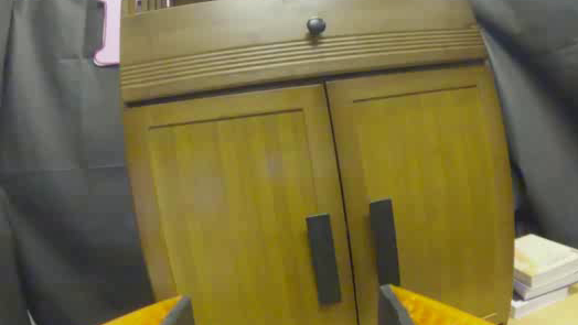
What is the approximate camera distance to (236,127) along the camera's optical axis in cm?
44.0

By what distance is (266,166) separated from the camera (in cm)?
44.3

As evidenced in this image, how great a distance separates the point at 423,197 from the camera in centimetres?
42.4

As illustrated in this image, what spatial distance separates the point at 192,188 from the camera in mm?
446

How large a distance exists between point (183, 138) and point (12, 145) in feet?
3.016

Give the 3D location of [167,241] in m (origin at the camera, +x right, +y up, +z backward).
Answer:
(-0.164, -0.127, -0.453)

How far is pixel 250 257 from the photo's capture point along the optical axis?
450mm

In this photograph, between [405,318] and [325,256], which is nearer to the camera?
[405,318]

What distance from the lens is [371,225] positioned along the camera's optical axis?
0.434m

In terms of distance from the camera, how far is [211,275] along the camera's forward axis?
0.451 metres

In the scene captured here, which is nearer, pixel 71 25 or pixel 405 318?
pixel 405 318

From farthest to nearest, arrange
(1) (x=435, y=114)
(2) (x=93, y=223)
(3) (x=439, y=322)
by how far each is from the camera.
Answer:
(2) (x=93, y=223) > (1) (x=435, y=114) > (3) (x=439, y=322)

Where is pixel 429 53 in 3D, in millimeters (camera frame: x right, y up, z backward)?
(186, 158, -417)

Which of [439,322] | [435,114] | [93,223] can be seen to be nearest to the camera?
[439,322]

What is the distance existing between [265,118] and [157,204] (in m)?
0.196

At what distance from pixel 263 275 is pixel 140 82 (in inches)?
13.30

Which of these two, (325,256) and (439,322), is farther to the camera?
(325,256)

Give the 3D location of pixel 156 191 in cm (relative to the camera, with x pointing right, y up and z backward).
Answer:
(-17.7, -4.7, -44.9)

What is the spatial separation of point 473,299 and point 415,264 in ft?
0.447

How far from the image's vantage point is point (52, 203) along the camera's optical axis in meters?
0.957

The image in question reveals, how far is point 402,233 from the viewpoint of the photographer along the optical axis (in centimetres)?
42.7

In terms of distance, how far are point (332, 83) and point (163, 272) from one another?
0.369m

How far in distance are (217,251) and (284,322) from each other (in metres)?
0.153
